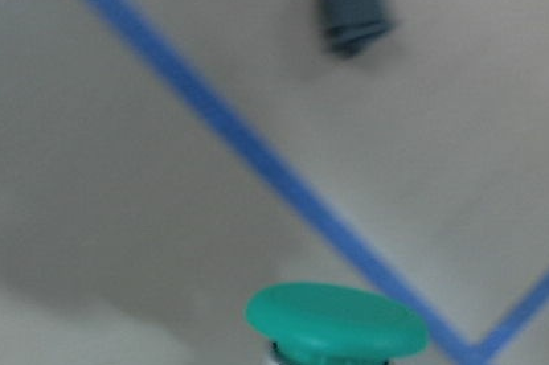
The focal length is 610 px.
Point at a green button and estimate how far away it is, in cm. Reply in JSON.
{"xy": [336, 332], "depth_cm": 12.8}
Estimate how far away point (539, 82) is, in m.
0.221
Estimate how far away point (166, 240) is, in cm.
21.1
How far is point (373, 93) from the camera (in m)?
0.213
